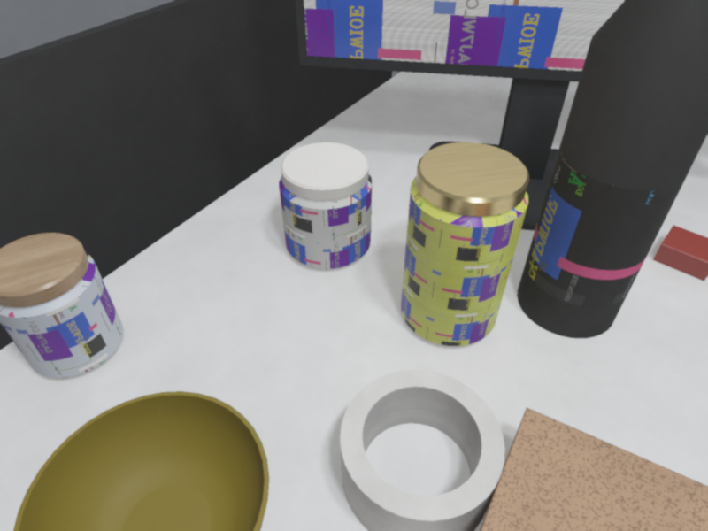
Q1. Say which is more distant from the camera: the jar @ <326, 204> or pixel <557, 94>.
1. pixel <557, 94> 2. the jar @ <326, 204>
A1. 1

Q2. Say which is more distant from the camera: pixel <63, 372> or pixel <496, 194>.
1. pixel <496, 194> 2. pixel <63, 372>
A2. 2

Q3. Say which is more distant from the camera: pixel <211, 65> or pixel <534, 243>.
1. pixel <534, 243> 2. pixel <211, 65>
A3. 2

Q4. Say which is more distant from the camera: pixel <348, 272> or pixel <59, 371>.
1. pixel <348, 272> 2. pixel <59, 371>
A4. 1

